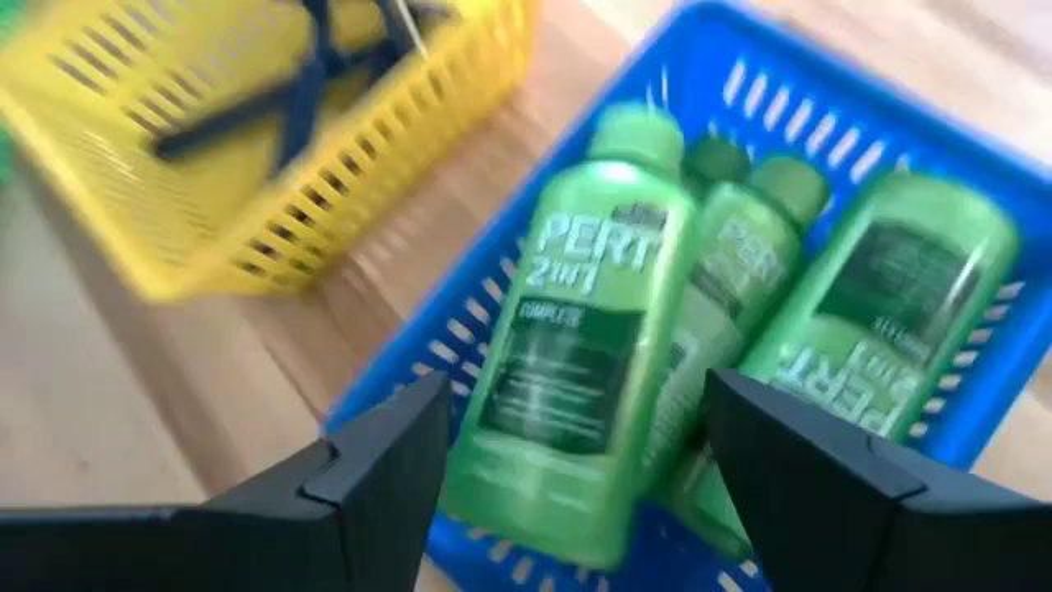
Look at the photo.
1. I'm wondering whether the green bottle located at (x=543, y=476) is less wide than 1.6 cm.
nope
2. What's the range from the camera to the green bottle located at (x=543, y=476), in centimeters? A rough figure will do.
11
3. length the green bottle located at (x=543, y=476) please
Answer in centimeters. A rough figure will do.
10
